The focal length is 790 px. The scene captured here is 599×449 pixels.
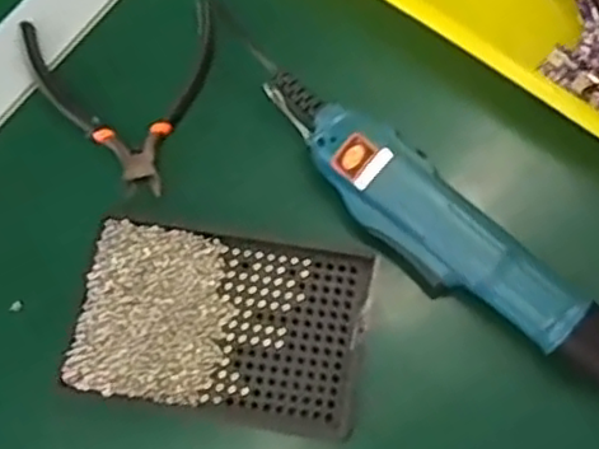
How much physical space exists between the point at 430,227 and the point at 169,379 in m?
0.142

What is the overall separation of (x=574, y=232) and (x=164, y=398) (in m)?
0.252

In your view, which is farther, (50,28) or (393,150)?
(50,28)

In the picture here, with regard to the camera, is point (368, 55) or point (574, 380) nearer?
point (574, 380)

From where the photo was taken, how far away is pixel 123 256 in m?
0.384

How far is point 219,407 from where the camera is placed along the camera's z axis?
1.227 feet

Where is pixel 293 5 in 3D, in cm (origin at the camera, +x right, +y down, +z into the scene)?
(-0.4, -13.5, 48.2)

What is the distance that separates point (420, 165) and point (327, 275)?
0.232ft

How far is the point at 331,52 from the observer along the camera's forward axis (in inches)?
19.04

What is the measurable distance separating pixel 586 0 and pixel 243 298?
9.98 inches

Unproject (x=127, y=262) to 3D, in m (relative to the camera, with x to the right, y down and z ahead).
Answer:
(-0.081, 0.018, 0.383)

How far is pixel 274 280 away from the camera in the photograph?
388 millimetres

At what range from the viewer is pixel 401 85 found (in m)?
0.479

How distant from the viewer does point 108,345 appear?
14.59 inches

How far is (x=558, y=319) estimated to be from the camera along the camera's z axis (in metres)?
0.362

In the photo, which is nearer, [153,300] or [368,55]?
[153,300]

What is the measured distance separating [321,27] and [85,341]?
234 mm

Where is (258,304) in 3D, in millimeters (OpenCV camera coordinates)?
(-19, 38, 384)

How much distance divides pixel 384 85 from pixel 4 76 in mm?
215

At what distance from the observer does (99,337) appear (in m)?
0.372

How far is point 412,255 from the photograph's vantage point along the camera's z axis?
38.5cm
